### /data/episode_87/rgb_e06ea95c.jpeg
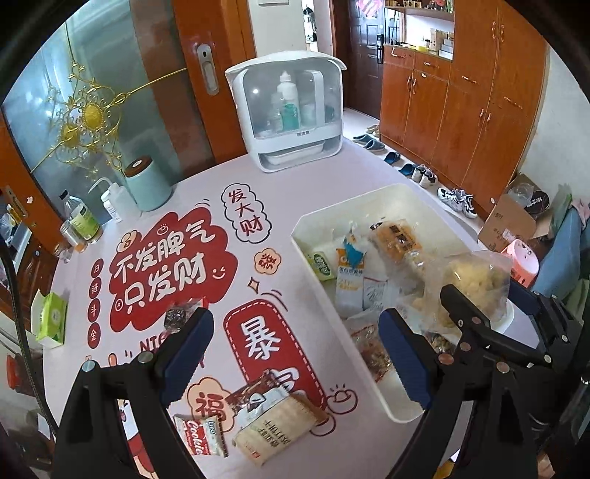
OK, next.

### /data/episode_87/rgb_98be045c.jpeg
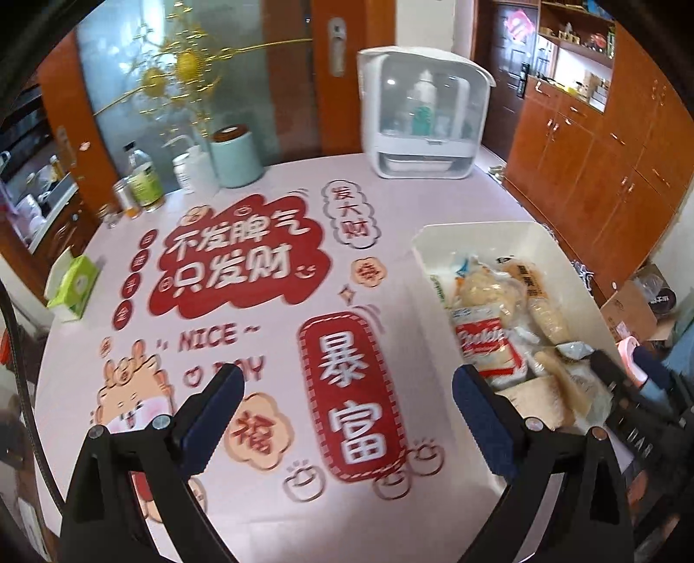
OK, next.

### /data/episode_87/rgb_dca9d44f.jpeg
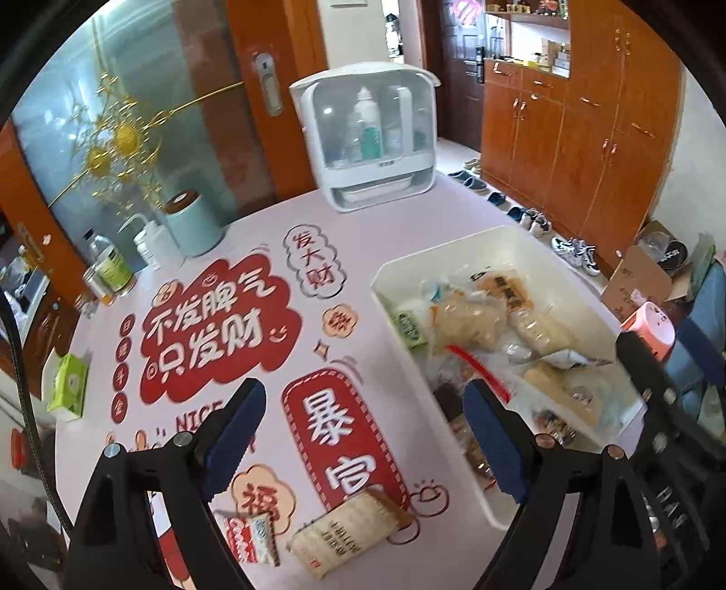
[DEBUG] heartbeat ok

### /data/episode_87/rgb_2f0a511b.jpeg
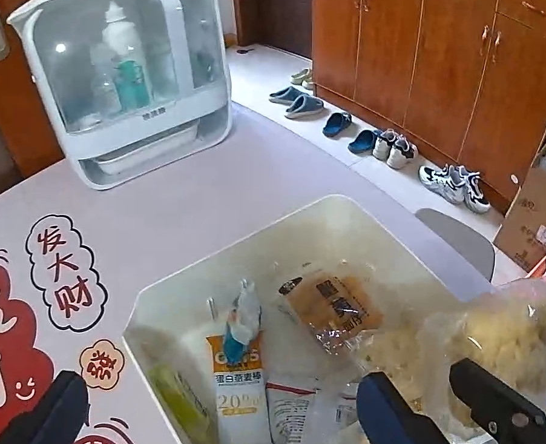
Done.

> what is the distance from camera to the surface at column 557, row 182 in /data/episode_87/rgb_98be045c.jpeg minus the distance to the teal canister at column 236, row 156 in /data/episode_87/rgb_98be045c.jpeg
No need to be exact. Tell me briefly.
By about 79 centimeters.
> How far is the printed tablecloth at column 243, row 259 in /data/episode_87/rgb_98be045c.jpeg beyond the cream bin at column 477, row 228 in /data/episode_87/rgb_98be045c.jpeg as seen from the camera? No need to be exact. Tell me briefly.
8 centimeters farther.
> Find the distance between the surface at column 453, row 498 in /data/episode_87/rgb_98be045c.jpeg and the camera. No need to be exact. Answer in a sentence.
It's roughly 21 centimeters from the lens.
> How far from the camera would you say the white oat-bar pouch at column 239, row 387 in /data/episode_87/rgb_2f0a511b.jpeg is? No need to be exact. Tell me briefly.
Somewhere near 29 centimeters.
